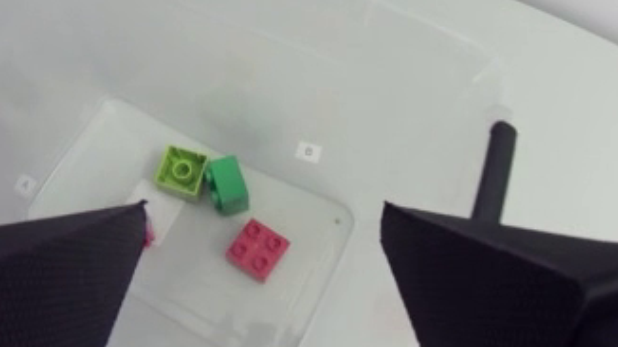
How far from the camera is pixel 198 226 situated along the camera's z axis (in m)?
0.30

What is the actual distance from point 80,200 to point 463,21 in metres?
0.40

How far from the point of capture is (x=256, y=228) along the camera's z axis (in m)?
0.28

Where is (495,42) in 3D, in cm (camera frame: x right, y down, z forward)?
(20.0, -13.0, 41.0)

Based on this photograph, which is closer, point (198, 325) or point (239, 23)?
point (239, 23)

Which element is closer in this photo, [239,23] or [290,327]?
[239,23]

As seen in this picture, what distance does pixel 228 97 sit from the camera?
271 millimetres

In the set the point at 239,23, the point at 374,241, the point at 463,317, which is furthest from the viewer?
the point at 374,241

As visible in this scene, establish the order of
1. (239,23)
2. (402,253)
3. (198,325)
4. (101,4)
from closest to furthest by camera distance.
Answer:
(402,253), (239,23), (101,4), (198,325)

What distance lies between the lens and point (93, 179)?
30.8 centimetres

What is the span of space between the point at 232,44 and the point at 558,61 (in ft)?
1.24

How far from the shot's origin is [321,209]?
32.2 cm

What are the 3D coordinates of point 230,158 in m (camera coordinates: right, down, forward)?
(-0.053, -0.010, 0.290)

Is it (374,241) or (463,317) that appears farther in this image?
(374,241)

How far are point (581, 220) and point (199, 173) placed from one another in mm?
334

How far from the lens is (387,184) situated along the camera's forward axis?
335 millimetres

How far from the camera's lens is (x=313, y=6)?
185 millimetres

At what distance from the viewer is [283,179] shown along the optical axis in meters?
0.33

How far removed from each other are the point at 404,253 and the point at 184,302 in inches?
8.79

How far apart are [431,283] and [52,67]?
38.5 cm

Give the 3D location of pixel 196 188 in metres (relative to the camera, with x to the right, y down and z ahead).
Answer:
(-0.077, 0.011, 0.289)

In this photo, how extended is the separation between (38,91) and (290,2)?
0.28 m

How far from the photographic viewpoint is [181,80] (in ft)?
0.90
